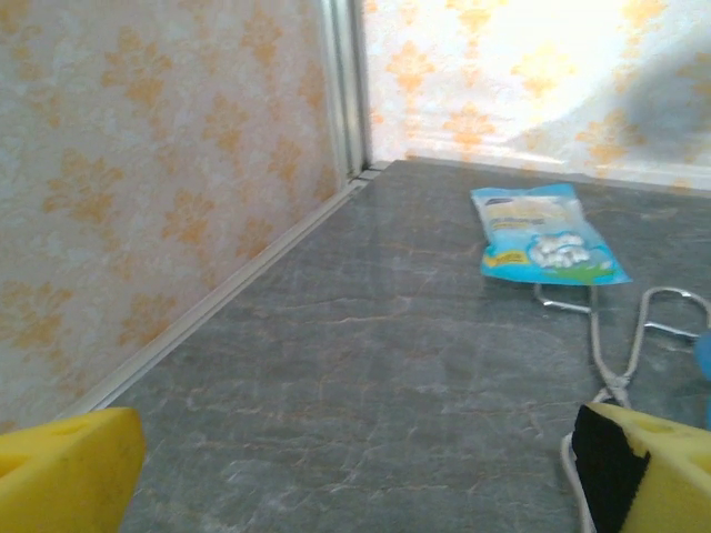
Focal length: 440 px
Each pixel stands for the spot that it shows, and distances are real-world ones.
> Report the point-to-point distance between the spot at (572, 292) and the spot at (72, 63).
0.366 metres
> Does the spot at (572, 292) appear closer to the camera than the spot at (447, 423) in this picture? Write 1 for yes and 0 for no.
0
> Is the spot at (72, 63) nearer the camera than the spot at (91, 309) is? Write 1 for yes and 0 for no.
1
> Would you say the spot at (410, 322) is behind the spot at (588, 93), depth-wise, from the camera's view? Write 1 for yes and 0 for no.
0
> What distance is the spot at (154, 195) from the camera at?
0.352 metres
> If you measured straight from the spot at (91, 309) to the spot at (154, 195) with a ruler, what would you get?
0.100 metres
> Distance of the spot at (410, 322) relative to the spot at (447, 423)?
0.081 metres
